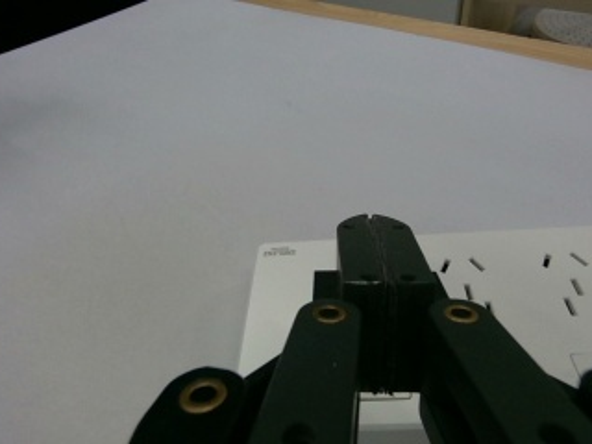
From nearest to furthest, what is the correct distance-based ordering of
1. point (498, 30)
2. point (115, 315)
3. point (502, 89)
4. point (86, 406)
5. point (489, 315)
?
point (489, 315) → point (86, 406) → point (115, 315) → point (502, 89) → point (498, 30)

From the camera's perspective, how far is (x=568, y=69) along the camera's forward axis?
317 mm

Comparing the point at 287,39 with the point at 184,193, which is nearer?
the point at 184,193

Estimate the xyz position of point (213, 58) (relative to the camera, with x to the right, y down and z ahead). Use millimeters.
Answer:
(-83, -168, 420)

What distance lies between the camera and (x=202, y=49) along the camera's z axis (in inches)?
17.40

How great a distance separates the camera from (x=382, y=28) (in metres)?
0.426

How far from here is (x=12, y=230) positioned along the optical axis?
265 millimetres

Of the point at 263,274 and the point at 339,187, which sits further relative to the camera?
the point at 339,187

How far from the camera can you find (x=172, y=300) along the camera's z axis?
0.208m

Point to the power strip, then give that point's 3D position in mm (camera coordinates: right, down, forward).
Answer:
(535,278), at (100, 24, 158)

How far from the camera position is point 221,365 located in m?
0.179

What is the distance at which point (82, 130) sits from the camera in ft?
1.135

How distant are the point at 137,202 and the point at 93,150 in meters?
0.085

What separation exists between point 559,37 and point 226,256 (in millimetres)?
1779

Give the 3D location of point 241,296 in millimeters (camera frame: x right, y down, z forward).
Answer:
(-27, 37, 204)

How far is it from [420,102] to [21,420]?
1.006 feet

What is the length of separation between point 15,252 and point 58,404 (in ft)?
0.372

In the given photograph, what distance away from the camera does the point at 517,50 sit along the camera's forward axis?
379 mm
